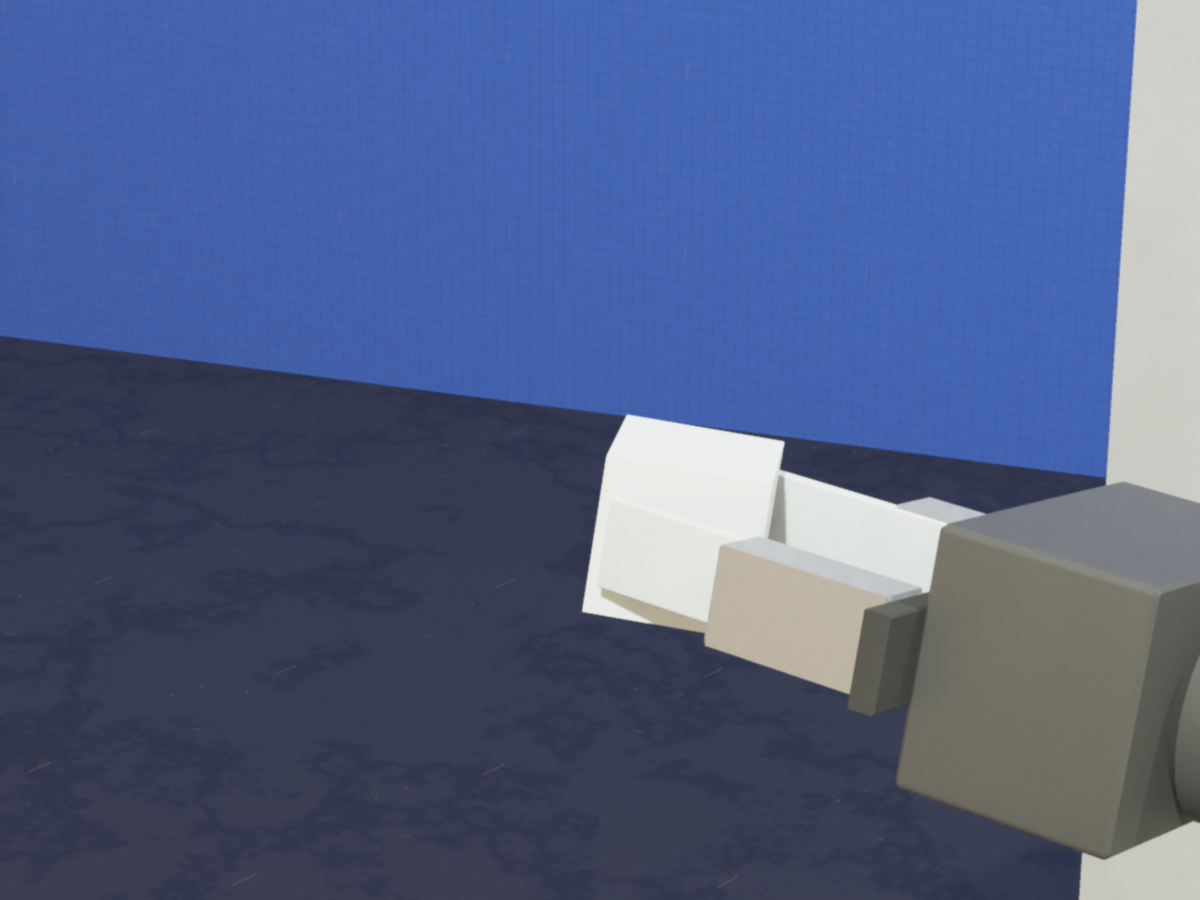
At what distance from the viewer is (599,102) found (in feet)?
11.276

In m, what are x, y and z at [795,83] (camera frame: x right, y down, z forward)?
(0.189, -0.354, 3.363)

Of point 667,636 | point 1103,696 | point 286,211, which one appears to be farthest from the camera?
point 286,211

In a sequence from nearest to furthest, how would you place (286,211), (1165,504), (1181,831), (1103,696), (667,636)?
(1103,696)
(1165,504)
(1181,831)
(667,636)
(286,211)

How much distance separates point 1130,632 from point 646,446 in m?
0.132

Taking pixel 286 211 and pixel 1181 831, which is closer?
pixel 1181 831

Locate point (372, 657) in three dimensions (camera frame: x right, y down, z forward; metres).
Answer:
(-0.197, 0.180, 3.017)

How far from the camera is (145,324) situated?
369.7 cm

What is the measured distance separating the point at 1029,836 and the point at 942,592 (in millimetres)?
2095

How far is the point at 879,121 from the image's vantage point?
10.989 ft

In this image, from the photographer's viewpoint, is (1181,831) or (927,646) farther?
(1181,831)

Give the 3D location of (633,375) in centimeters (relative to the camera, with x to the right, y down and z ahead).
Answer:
(3.4, -7.6, 353.2)

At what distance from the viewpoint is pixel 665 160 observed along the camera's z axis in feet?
11.274

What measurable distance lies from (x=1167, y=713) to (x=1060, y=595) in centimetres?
3.1

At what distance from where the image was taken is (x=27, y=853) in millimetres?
2687

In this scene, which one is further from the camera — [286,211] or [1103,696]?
[286,211]

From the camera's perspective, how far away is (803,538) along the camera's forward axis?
75.7 cm

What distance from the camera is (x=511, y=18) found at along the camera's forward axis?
343.5 centimetres

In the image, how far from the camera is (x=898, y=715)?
9.571 feet

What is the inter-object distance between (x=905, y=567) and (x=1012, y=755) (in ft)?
0.304

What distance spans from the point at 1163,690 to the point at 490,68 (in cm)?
285.2

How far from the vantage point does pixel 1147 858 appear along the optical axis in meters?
1.523

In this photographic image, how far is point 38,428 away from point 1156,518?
2.897 metres
